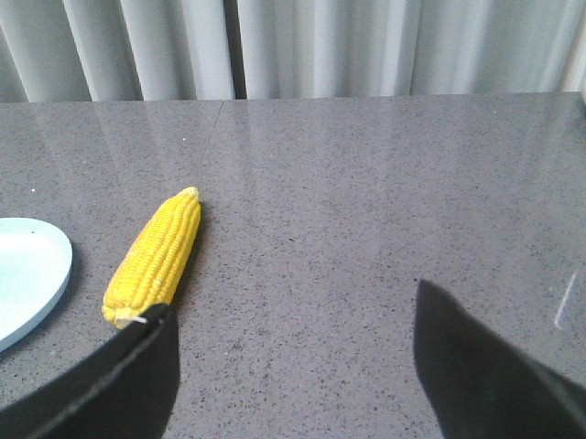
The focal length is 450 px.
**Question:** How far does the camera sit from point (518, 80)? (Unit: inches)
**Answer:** 29.1 in

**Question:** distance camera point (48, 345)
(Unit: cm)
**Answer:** 36.2 cm

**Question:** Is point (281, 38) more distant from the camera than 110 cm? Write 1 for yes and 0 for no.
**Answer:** 0

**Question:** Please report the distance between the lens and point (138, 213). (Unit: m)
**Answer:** 0.500 m

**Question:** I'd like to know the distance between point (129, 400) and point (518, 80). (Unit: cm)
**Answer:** 80.7 cm

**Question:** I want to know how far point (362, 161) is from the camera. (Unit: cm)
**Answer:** 57.5 cm

